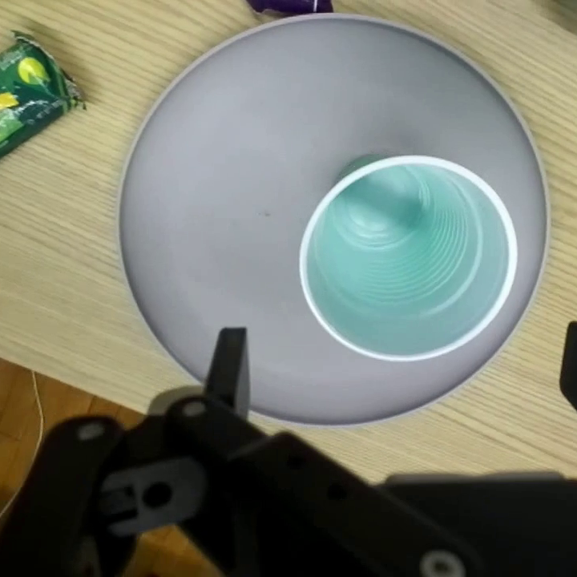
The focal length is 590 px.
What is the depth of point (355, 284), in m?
0.326
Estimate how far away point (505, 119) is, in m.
0.334
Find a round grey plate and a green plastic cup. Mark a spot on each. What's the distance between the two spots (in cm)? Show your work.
Round grey plate: at (324, 89), depth ≈ 33.5 cm
Green plastic cup: at (406, 257), depth ≈ 34.3 cm
Difference in the image plane ≈ 10.7 cm
Depth difference = 34.3 − 33.5 = 0.8 cm
Total distance = √(difference in the image plane² + depth difference²) = √(10.7² + 0.8²) = 10.7 cm
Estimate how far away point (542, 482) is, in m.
0.098
